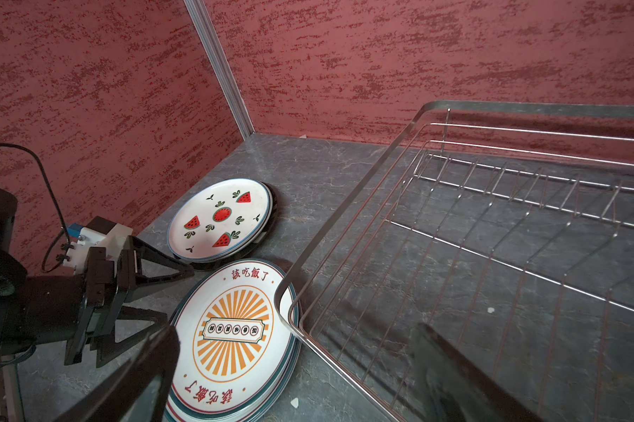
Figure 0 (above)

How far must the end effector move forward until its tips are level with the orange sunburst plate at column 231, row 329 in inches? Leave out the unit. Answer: 6.1
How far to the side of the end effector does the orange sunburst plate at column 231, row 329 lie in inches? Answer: left: 3.1
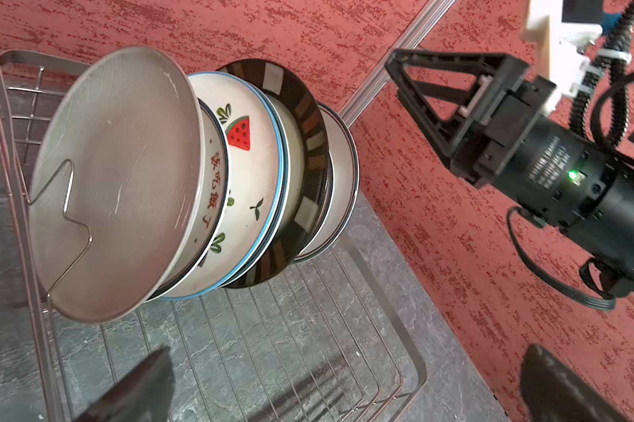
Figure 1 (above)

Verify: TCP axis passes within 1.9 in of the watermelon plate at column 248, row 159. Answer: no
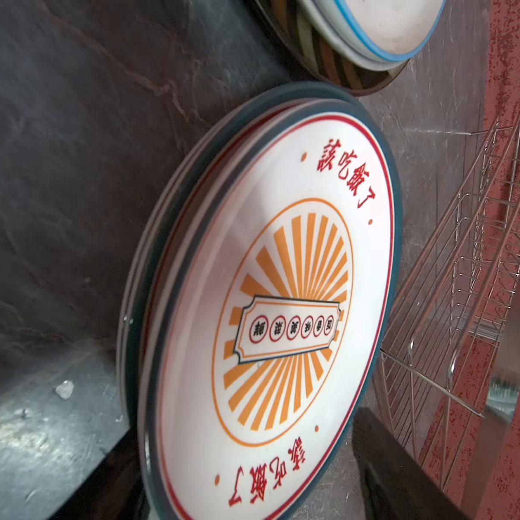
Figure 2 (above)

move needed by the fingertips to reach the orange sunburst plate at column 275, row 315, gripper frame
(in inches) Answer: right: 0.4 / up: 0.2 / forward: 1.8
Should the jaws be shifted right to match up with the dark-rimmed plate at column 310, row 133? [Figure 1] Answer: no
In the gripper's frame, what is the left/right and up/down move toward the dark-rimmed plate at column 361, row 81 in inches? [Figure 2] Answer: right: 2.3 / up: 3.8
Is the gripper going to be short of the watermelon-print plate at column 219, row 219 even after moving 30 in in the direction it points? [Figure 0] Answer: no
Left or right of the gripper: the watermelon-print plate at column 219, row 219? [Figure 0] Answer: left
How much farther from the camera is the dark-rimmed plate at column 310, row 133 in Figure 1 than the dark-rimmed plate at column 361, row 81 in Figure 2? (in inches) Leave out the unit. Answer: 7.1
